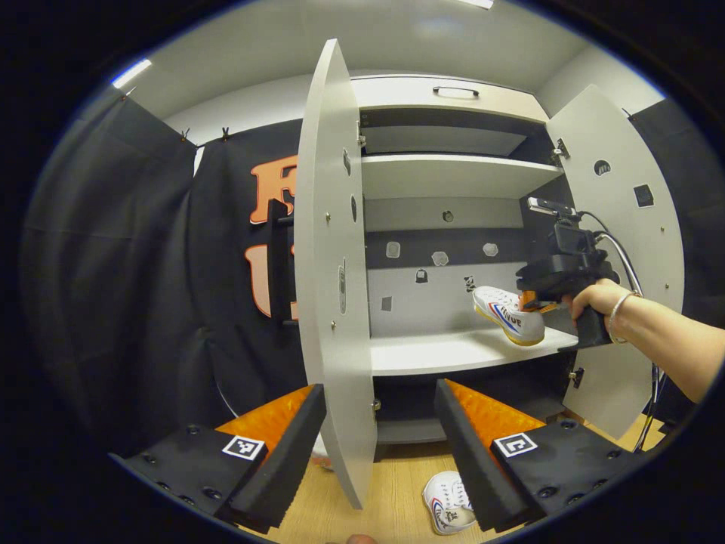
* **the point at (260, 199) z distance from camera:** 0.884 m
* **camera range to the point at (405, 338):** 0.607 m
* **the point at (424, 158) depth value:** 0.447 m
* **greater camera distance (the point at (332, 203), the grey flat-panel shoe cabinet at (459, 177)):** the grey flat-panel shoe cabinet at (459, 177)
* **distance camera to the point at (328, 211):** 0.210 m
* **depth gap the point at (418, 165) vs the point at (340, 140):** 0.212 m
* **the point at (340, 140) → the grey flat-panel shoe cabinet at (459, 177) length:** 0.380 m
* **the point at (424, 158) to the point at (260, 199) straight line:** 0.699 m
